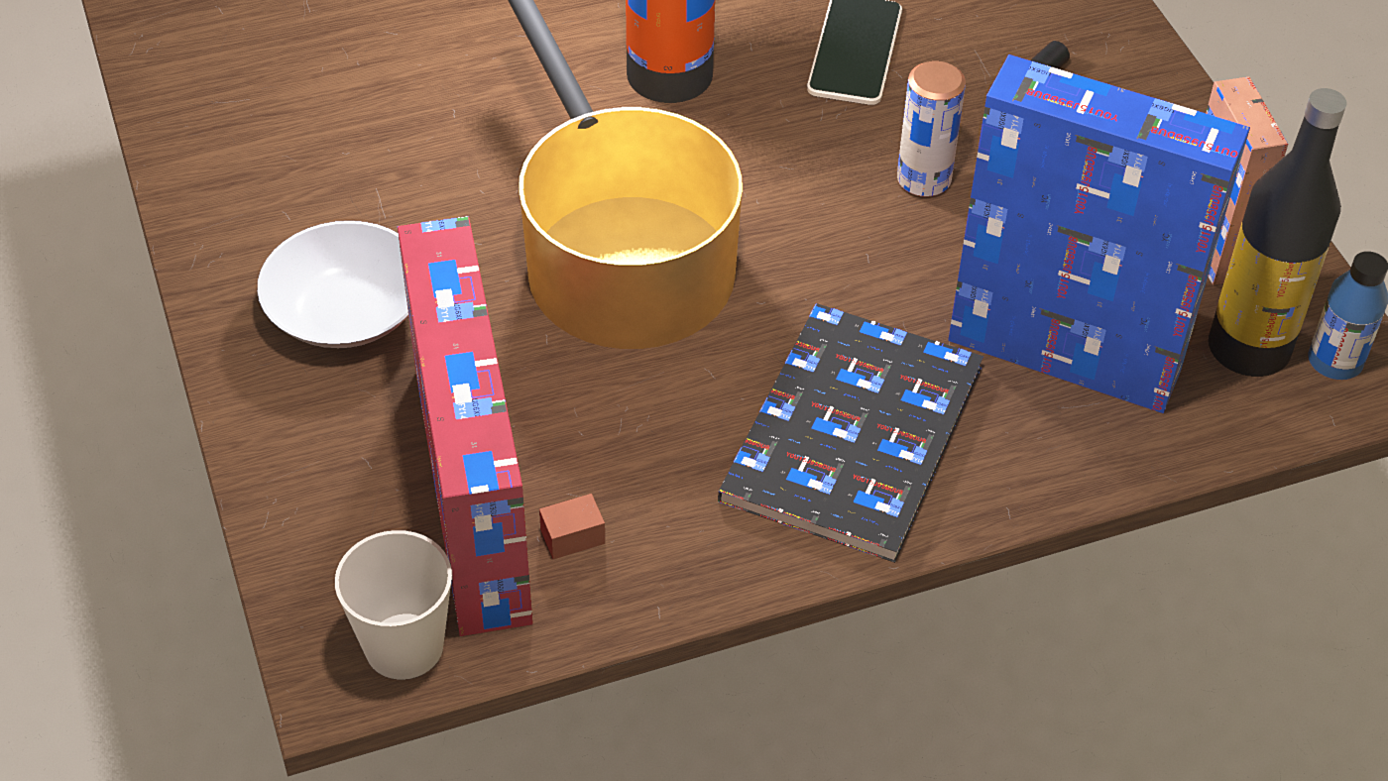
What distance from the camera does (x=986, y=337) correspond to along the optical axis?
1.969m

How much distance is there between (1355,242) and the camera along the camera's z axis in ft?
10.291

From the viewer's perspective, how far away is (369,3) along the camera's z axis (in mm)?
2285

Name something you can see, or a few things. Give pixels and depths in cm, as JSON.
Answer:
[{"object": "book", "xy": [852, 432], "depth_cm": 190.3}, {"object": "bowl", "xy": [335, 284], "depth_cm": 202.3}]

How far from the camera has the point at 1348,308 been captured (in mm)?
1906

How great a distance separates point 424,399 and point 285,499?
0.642 feet

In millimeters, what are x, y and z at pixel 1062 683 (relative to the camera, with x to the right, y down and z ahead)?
(448, 356, 2651)

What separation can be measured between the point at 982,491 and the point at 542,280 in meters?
0.436

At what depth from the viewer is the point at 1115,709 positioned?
262.8 cm

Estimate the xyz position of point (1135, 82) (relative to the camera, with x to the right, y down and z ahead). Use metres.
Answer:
(0.450, -0.314, 2.223)

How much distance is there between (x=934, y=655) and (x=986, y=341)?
0.793 metres

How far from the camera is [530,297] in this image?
2021 millimetres

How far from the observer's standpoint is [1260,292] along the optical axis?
189.3cm

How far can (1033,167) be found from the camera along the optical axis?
1.798 m

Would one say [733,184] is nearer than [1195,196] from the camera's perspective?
No

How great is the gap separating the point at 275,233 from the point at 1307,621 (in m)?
1.397

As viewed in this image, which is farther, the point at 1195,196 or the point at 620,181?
the point at 620,181

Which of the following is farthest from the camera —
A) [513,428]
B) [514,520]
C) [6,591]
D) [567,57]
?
[6,591]
